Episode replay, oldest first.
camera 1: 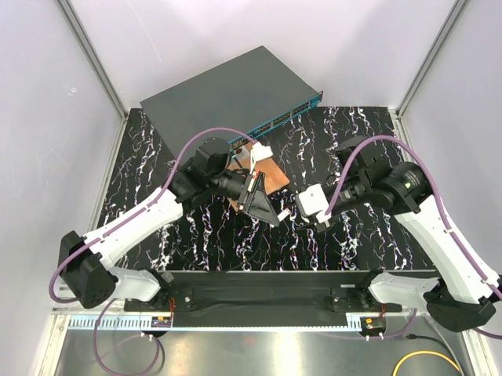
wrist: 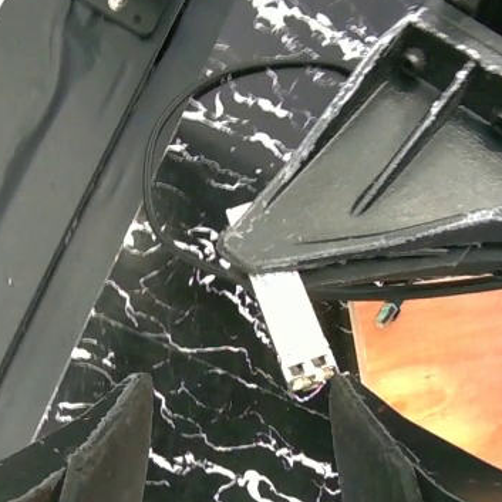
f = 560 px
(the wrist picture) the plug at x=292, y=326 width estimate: 0.014 m
